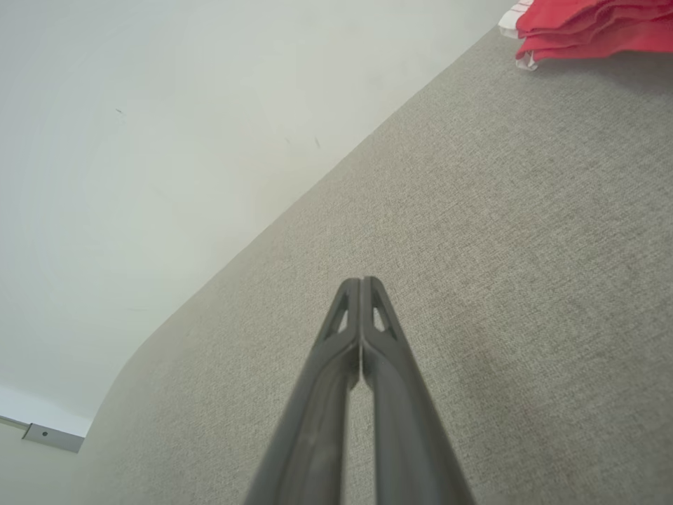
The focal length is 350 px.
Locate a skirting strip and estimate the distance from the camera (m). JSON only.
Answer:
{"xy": [52, 436], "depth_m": 1.033}

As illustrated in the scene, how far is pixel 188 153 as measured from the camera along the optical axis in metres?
0.632

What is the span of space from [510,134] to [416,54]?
394 millimetres

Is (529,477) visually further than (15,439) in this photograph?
No

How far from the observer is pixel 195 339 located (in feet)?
1.324

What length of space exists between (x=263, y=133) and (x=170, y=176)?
192mm

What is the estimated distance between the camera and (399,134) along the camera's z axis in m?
0.344

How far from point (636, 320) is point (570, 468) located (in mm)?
59

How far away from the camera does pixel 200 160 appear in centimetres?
63.8

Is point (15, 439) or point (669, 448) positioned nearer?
point (669, 448)

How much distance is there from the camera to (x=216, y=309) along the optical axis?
0.415 meters

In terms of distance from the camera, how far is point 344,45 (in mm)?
531

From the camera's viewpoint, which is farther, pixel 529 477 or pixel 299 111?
pixel 299 111

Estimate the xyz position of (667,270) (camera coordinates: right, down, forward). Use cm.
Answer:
(12.4, 0.6, 11.2)

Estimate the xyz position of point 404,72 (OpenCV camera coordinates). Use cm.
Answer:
(10.9, -28.3, 54.7)

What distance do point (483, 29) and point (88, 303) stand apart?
0.970m

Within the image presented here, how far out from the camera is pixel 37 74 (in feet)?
1.843

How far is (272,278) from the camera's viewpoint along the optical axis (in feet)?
1.141
